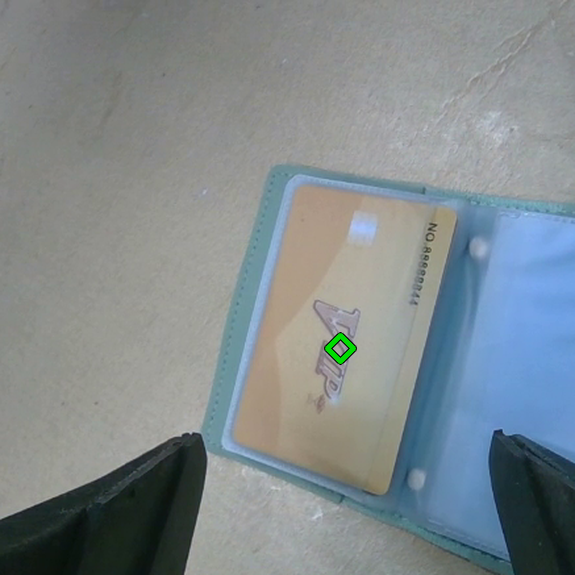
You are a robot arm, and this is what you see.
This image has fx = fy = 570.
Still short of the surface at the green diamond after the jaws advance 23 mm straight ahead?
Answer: Yep.
